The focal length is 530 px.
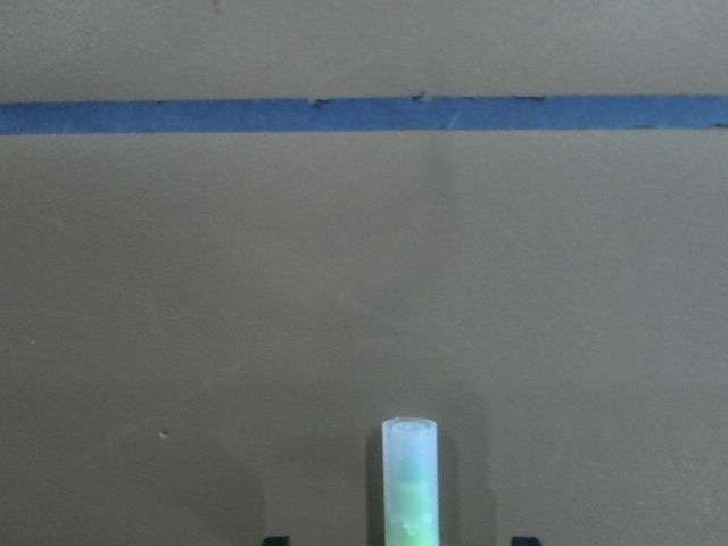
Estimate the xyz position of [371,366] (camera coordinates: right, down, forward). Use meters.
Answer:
(0.002, 0.027, 0.159)

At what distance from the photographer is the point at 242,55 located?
0.159m

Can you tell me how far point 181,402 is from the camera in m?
0.162

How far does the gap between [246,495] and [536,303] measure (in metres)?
0.105

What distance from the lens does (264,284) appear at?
160mm

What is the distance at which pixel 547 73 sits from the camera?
15.5cm

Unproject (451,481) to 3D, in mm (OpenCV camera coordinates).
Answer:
(26, 62, 159)

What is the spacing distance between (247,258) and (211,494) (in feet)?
0.240

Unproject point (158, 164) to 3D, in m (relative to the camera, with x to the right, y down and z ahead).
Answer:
(-0.063, -0.034, 0.161)

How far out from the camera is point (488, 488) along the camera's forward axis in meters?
0.158

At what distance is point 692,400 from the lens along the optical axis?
0.510ft

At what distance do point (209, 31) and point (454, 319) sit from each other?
0.372 feet

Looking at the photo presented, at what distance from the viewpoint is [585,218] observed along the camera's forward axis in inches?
6.13

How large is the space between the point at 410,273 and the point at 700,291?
85mm

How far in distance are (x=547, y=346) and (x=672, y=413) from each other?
0.042 m

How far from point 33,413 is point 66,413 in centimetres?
1.1

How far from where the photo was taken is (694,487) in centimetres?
15.6

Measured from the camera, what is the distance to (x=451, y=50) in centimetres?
15.6
